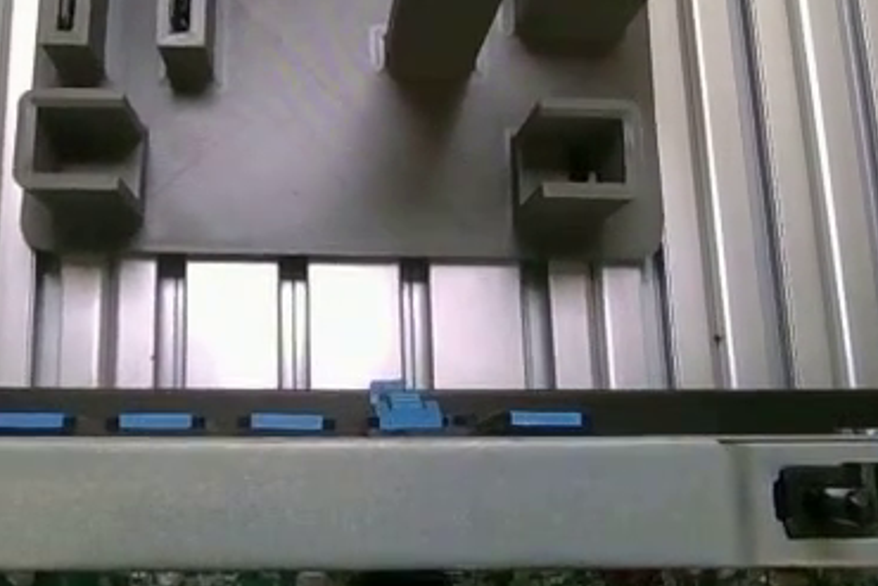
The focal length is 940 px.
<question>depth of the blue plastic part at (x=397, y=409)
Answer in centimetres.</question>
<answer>around 15.6 centimetres</answer>
